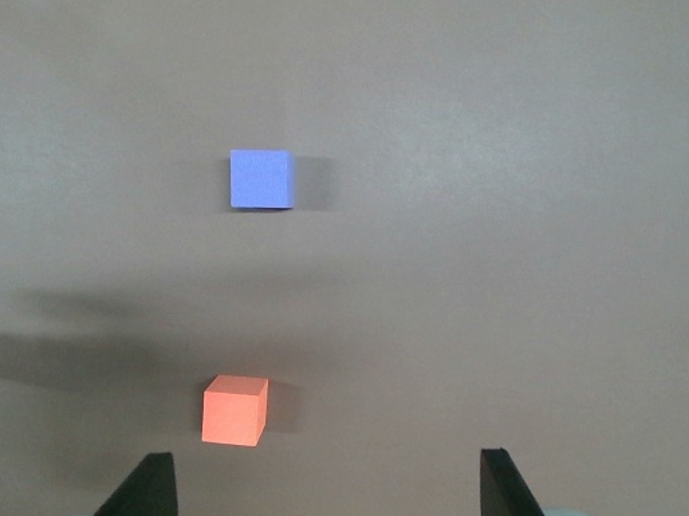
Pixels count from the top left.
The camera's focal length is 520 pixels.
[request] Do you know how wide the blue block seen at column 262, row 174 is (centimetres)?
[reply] About 6.5 cm.
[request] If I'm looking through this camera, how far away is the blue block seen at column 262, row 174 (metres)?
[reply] About 0.537 m.
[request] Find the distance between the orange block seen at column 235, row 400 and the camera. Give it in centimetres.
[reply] About 57.4 cm.
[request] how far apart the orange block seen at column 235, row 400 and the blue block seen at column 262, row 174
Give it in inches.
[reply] About 9.8 in.
